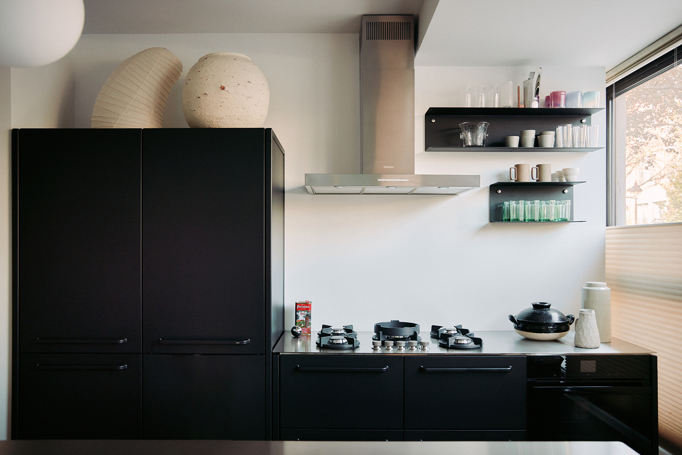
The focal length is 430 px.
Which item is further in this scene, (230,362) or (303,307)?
(303,307)

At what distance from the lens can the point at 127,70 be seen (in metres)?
2.27

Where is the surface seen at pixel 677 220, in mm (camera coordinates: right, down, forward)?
(1816, -35, 2314)

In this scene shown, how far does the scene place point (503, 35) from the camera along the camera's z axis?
2314 mm

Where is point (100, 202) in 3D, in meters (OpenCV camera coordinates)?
(-1.18, -0.12, 2.09)

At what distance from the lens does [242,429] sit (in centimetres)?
207

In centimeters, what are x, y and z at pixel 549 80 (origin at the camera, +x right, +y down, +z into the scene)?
(133, -94, 274)

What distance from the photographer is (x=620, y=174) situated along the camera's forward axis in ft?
8.98

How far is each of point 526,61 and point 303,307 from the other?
2039mm

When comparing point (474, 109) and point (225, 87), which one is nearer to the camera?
point (225, 87)

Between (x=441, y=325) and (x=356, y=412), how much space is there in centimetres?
85

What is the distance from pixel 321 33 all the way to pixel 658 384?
2.80m

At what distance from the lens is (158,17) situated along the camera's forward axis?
8.15ft

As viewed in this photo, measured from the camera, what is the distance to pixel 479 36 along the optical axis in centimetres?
233

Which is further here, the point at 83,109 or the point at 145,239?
the point at 83,109

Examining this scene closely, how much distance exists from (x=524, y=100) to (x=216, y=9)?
189cm

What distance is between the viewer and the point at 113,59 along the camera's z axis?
2668mm

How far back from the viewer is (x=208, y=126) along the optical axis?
2227 mm

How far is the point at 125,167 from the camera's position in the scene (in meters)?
2.10

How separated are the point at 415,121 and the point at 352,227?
2.56ft

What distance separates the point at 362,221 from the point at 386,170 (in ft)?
1.17
